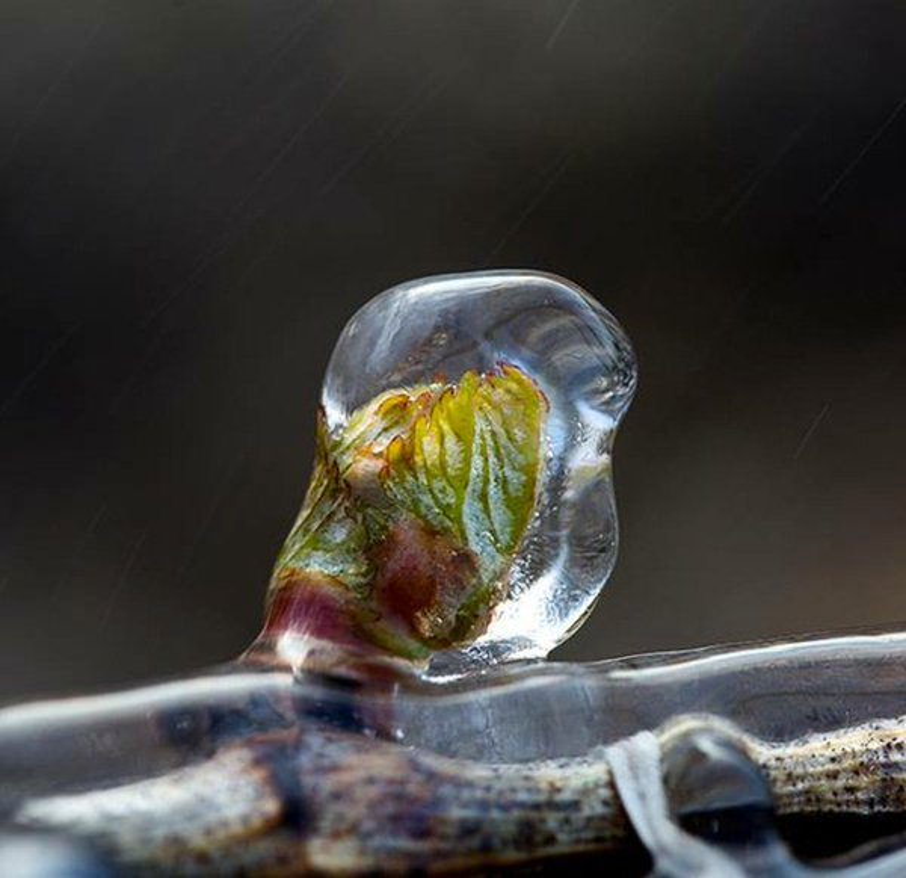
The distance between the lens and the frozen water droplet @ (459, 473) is 150 millimetres.
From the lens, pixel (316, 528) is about 151 millimetres away.
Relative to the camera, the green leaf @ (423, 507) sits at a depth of 149 millimetres.
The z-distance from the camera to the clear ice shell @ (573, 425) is 155 millimetres.
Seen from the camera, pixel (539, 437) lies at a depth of 154 millimetres.
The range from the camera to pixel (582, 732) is 139 millimetres.
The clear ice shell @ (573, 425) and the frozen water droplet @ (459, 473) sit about 8 millimetres from each other.
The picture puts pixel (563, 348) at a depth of 156 millimetres.
